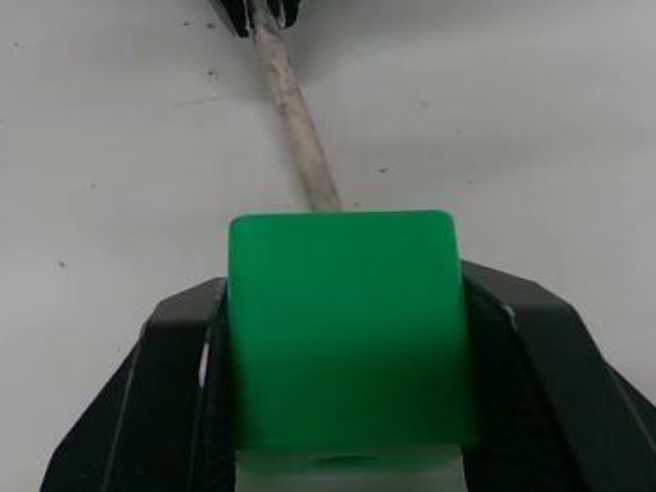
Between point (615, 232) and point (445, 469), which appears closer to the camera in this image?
point (445, 469)

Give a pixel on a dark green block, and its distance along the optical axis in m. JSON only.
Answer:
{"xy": [346, 330], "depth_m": 0.080}

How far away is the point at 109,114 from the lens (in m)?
0.12

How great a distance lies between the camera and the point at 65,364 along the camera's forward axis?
0.338 ft

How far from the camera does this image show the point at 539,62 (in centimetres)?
12.9

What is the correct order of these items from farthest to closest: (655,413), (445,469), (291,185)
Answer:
(291,185) > (445,469) > (655,413)

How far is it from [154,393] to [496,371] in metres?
0.04

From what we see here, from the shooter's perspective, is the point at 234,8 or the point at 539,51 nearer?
the point at 234,8

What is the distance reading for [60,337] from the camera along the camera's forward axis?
0.10 meters

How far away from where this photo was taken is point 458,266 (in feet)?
0.28

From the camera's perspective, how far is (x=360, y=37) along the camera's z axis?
12.8 centimetres

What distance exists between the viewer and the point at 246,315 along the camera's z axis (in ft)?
0.26

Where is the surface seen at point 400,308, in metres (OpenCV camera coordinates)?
(0.008, 0.007, 0.081)

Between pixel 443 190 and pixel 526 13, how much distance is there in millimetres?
41

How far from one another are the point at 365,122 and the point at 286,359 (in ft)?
0.18

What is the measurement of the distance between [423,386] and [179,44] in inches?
3.13

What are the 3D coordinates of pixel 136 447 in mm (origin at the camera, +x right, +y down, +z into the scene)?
(-17, 18, 62)

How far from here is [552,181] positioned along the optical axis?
119 mm
